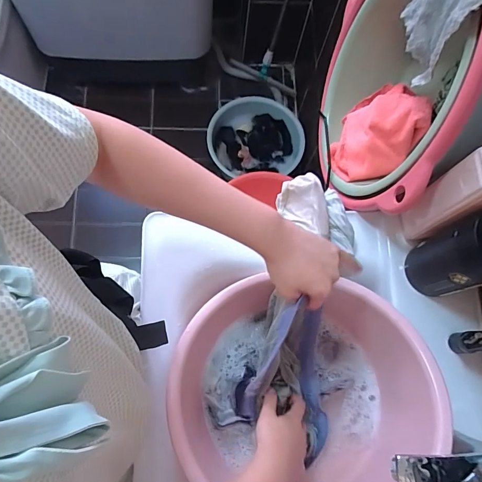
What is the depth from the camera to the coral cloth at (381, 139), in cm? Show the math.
Edges: (412, 91), (343, 180)
Physical span across the line of sight ≈ 18.8 cm
Apparent span = sqrt((412 - 343)^2 + (180 - 91)^2) = 113 px
Focal length ≈ 340 px
Depth = focal length * physical span / apparent span = 340 * 18.8 / 113 = 56.6 cm
